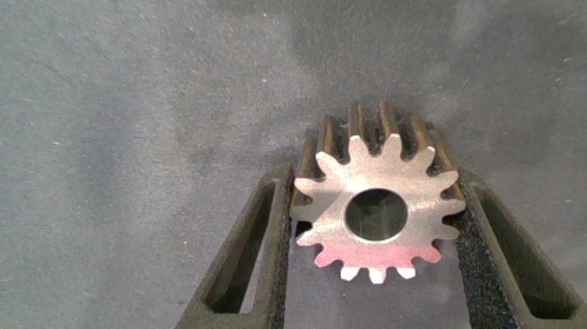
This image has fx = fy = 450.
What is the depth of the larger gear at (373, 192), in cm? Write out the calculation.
Real size ≈ 4.0 cm
Opposite edges: (298, 174), (454, 213)
Size in pixels = sqrt((454 - 298)^2 + (213 - 174)^2) = 161 px
Depth = focal length * real size / size in pixels = 450 * 4.0 / 161 = 11.2 cm
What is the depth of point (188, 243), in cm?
14.9
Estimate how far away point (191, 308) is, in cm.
7.7
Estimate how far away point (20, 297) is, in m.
0.161
